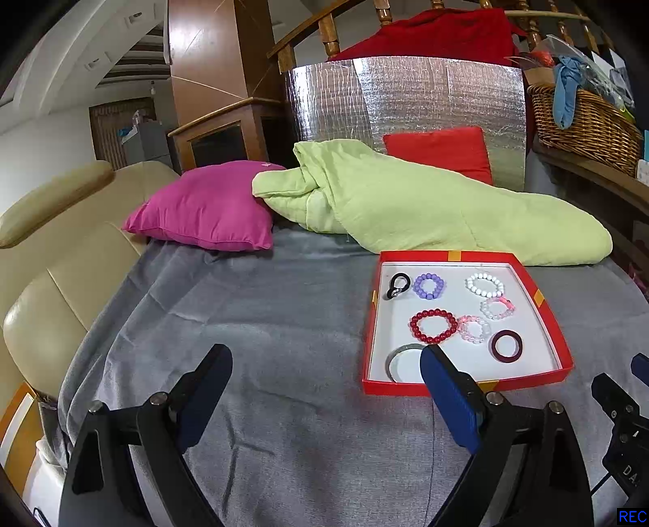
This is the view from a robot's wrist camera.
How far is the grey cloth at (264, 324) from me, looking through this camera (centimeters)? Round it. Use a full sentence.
Relative to the camera, the grey cloth at (264, 324) sits at a depth of 37 cm.

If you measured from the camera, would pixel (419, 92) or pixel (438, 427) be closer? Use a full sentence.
Between pixel (419, 92) and pixel (438, 427), the one more in the foreground is pixel (438, 427).

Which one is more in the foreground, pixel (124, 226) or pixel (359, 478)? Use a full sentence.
Comparing how far pixel (124, 226) and pixel (359, 478) are from the camera, the nearer is pixel (359, 478).

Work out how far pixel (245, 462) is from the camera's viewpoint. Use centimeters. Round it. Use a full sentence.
From the viewpoint of this photo, pixel (245, 462) is 20 cm away.

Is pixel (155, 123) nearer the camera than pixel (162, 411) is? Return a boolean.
False

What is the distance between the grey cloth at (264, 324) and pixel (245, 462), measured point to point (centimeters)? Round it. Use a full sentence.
Going straight from the grey cloth at (264, 324) to pixel (245, 462) covers 21 cm.

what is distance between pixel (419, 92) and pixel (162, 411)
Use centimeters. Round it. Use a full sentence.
The estimated distance from pixel (162, 411) to pixel (419, 92) is 109 cm.

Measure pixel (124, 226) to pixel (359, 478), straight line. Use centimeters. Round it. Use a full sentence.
The vector from pixel (124, 226) to pixel (359, 478) has a length of 69 cm.

